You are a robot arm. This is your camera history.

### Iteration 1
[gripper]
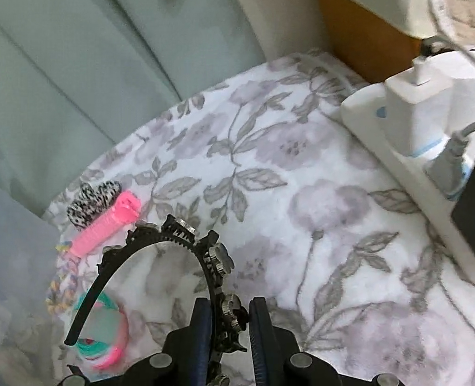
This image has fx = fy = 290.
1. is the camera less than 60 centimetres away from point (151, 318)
Yes
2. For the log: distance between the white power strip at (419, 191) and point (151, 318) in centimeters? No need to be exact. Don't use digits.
Twenty-four centimetres

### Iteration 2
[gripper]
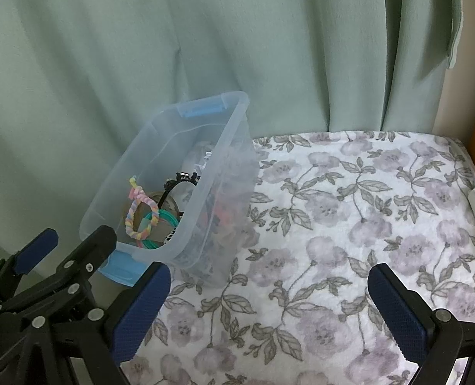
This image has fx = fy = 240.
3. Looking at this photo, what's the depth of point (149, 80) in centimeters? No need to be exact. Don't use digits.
Forty centimetres
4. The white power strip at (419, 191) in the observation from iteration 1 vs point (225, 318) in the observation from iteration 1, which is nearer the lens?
Point (225, 318) in the observation from iteration 1
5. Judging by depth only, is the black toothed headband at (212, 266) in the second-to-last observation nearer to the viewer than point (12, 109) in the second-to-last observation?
Yes
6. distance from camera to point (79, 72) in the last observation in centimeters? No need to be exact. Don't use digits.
Thirty-four centimetres
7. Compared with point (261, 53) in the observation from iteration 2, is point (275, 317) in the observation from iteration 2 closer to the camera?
Yes
